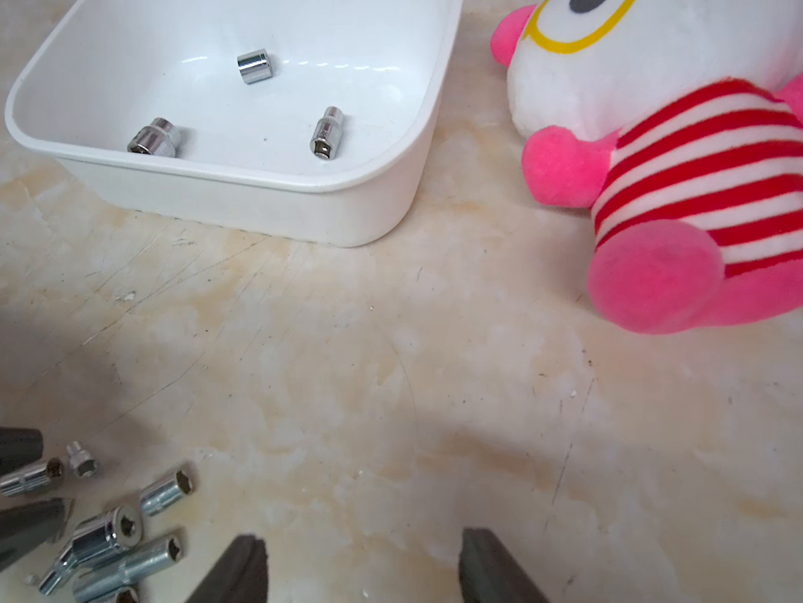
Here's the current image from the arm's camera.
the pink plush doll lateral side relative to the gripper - Right.
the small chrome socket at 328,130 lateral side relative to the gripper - Left.
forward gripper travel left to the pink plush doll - 11.7 cm.
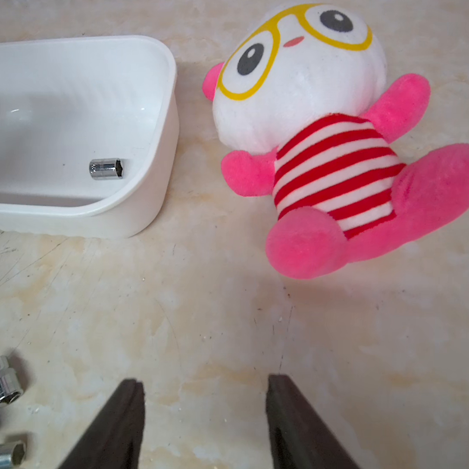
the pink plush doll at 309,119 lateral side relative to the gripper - Right.
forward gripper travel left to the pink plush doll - 12.5 cm.
